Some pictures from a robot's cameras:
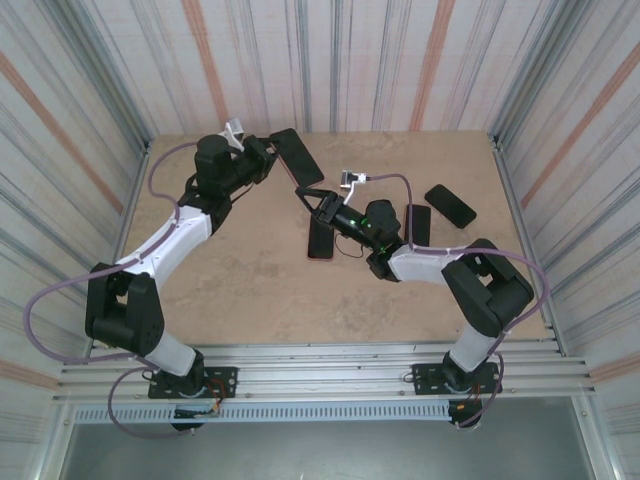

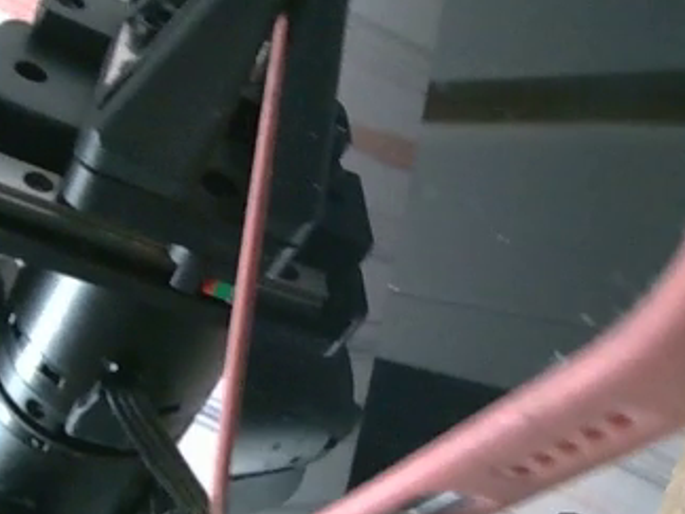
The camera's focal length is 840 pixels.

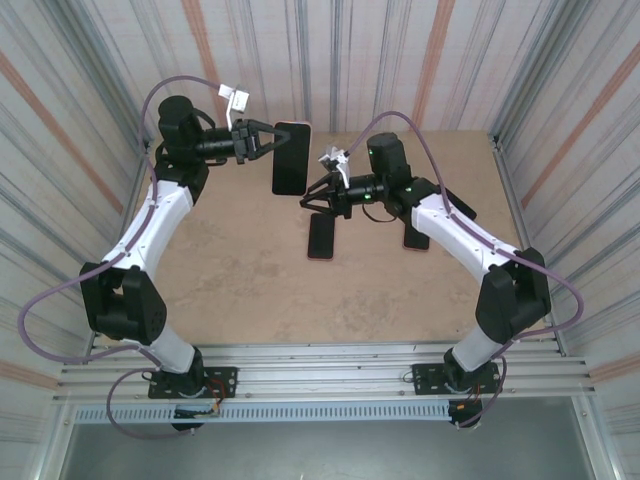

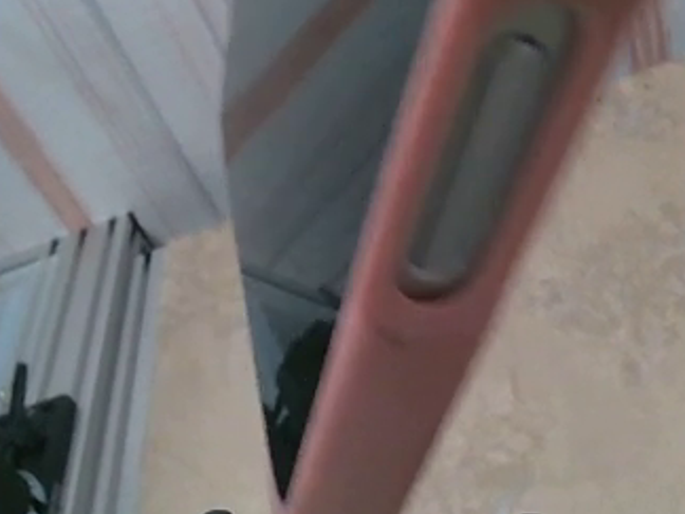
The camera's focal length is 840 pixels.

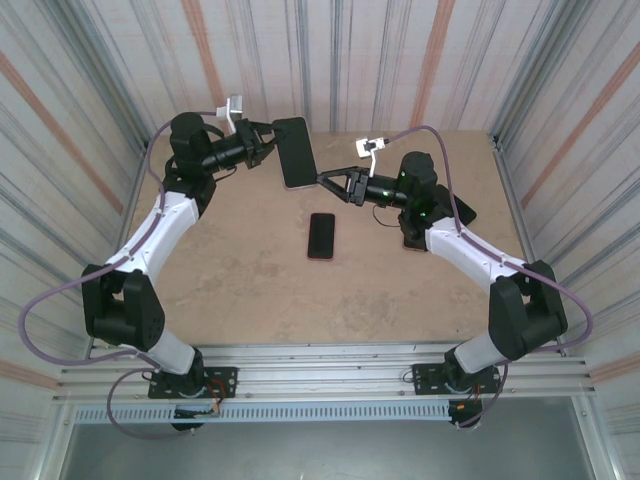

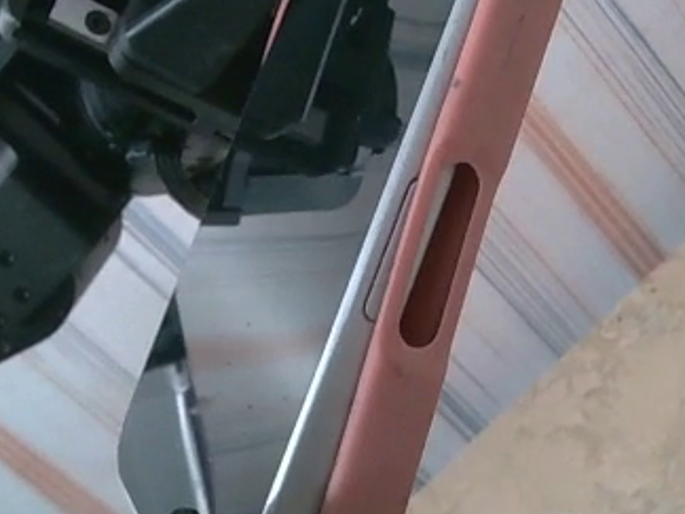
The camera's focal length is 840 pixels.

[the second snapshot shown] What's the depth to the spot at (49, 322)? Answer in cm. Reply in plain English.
The distance from the camera to the spot at (49, 322) is 18.4 centimetres.

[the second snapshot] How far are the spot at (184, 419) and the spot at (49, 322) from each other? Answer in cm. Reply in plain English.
Going straight from the spot at (184, 419) to the spot at (49, 322) covers 4.1 centimetres.

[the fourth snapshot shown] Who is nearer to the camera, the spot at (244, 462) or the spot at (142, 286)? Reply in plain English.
Of the spot at (244, 462) and the spot at (142, 286), the lower depth value goes to the spot at (244, 462).

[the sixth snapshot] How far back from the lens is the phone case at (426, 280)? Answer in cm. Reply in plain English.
From the lens, the phone case at (426, 280) is about 9.5 centimetres away.

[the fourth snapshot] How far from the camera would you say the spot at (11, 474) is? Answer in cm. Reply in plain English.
The estimated depth of the spot at (11, 474) from the camera is 49.2 centimetres.

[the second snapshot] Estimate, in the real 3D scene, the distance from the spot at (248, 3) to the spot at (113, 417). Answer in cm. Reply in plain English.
Taking depth into account, the spot at (248, 3) and the spot at (113, 417) are 10.0 centimetres apart.

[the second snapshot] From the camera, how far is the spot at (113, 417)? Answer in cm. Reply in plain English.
The scene depth at the spot at (113, 417) is 19.1 centimetres.

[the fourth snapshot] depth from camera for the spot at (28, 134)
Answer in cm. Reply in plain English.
Looking through the camera, the spot at (28, 134) is about 70.9 centimetres away.

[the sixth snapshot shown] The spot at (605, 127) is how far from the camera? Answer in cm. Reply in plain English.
The estimated depth of the spot at (605, 127) from the camera is 72.8 centimetres.

